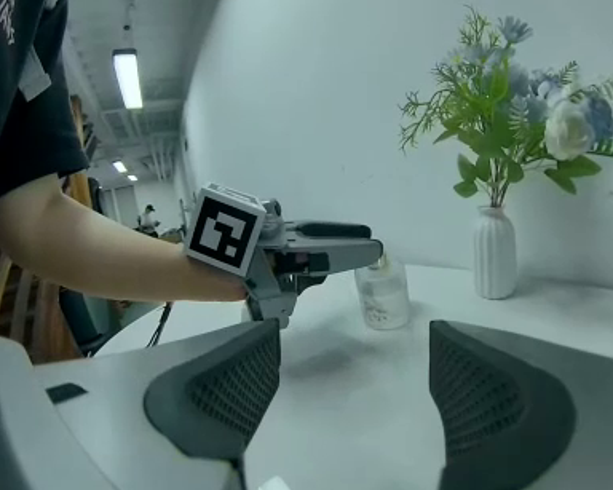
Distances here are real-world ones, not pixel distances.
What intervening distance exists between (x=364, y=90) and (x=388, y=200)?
245 mm

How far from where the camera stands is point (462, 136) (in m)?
0.20

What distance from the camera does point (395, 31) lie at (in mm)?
314

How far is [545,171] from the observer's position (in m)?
0.15

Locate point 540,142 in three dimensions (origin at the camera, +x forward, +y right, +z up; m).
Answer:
(0.141, 0.207, 0.084)

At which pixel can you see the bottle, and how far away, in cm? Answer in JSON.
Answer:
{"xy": [387, 296], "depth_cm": 30.8}

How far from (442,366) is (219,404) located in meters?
0.09

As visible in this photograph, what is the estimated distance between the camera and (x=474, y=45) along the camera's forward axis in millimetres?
134

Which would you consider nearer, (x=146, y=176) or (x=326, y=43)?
(x=326, y=43)

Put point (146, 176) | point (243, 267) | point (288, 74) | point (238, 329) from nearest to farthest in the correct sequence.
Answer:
point (238, 329), point (243, 267), point (288, 74), point (146, 176)

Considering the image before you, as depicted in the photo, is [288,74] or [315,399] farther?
[288,74]

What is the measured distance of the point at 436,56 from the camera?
0.28 m

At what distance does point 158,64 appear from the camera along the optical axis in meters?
2.14

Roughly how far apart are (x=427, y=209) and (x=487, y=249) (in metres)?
0.17

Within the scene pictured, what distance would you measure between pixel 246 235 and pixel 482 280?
0.31m

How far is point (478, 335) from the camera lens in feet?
0.26

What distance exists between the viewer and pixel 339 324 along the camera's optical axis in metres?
0.37

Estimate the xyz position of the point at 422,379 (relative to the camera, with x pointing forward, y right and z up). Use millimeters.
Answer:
(226, 115, -145)
